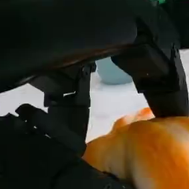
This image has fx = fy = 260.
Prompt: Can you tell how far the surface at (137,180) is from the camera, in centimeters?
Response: around 11.2 cm

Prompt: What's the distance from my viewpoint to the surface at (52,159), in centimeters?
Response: around 9.1 cm

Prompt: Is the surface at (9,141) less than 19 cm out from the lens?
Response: yes

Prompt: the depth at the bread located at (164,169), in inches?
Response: around 4.4 in

